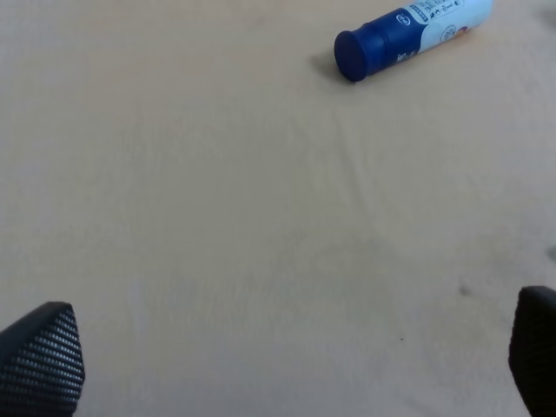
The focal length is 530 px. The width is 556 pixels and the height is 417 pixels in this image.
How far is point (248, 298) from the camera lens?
391 mm

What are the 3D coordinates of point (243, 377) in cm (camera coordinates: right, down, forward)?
(-2.5, 11.3, 35.9)

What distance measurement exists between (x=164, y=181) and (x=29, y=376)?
35.9 centimetres

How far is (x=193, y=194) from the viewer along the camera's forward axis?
0.442 metres

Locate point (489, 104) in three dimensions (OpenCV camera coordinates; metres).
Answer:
(0.201, -0.101, 0.514)

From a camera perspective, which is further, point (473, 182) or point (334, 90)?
point (334, 90)

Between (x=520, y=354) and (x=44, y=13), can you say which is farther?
(x=44, y=13)

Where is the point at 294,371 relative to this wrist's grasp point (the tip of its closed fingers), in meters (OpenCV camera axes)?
(0.006, 0.082, 0.243)

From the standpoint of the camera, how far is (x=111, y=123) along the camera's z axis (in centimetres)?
48.3

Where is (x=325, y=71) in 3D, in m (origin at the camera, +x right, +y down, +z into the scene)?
(0.045, -0.139, 0.532)

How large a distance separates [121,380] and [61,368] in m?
0.266

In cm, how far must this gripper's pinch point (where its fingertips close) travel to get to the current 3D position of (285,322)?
26.8

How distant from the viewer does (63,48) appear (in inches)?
21.13

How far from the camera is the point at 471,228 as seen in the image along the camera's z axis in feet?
1.421

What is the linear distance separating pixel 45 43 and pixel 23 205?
0.200m

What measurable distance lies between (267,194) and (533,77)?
1.002ft

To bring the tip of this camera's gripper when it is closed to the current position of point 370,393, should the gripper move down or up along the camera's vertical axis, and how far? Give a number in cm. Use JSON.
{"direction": "down", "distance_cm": 9.5}

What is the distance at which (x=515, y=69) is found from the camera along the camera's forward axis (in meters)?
0.543

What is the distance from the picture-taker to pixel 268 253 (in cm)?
41.4

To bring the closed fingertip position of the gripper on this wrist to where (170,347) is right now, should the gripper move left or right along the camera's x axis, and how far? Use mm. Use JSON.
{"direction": "left", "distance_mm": 80}

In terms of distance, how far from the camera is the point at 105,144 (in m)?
0.469

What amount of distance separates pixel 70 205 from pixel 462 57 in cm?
40.6

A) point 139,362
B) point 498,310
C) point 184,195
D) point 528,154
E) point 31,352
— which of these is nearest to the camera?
point 31,352

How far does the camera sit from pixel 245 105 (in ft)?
1.647

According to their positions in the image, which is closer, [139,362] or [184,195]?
[139,362]

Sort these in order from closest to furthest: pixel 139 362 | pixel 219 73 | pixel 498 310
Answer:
pixel 139 362, pixel 498 310, pixel 219 73

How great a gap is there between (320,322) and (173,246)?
5.04 inches
